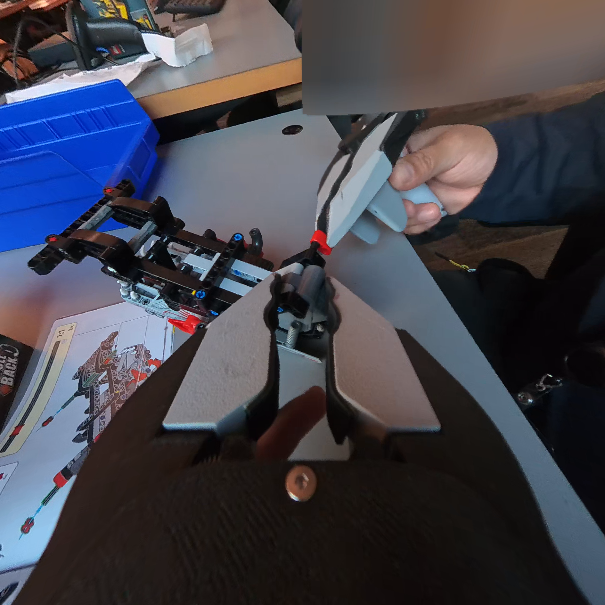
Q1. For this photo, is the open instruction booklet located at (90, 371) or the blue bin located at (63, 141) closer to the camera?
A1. The open instruction booklet is closest.

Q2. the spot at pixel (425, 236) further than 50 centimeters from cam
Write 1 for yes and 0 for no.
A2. 0

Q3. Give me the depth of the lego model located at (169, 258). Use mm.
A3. Roughly 182 millimeters.

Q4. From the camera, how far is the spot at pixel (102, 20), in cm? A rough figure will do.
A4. It's roughly 53 centimeters from the lens.

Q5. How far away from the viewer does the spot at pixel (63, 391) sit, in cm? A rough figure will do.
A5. It's 21 centimeters away.

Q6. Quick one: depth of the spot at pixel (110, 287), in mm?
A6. 279 millimeters, roughly.

